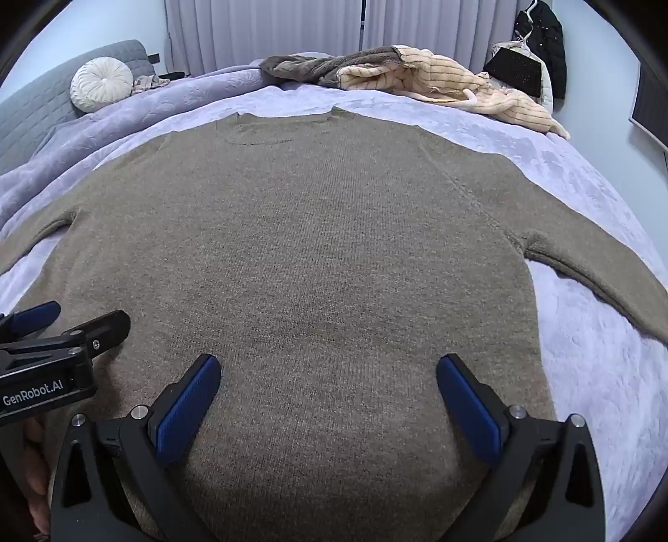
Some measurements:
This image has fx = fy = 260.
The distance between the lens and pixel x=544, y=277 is 12.7cm.
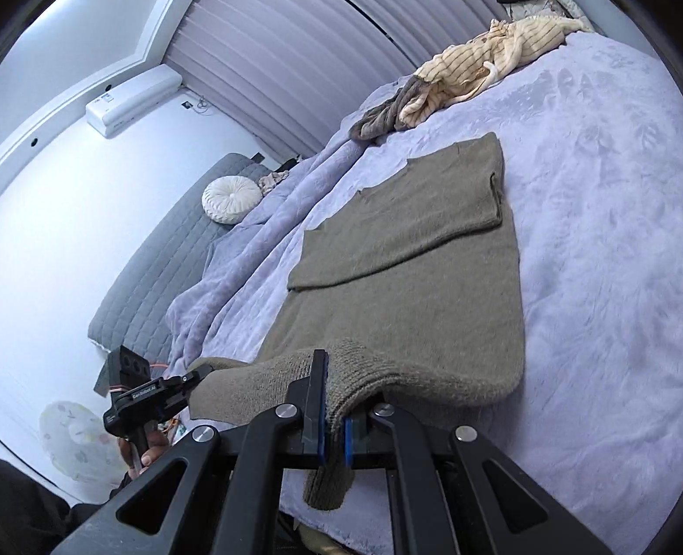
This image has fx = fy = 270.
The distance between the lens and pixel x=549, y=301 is 14.6cm.
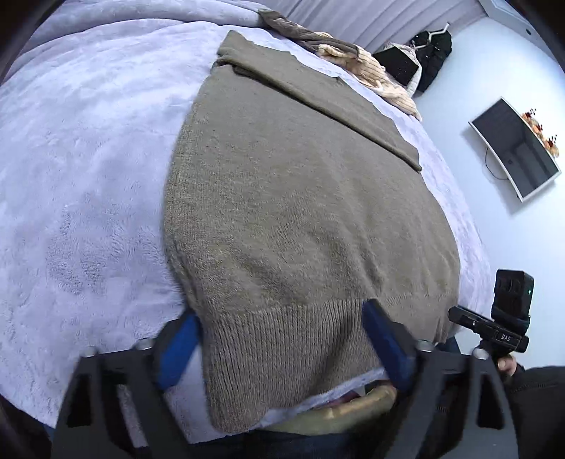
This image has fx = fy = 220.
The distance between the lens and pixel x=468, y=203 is 110.9cm.
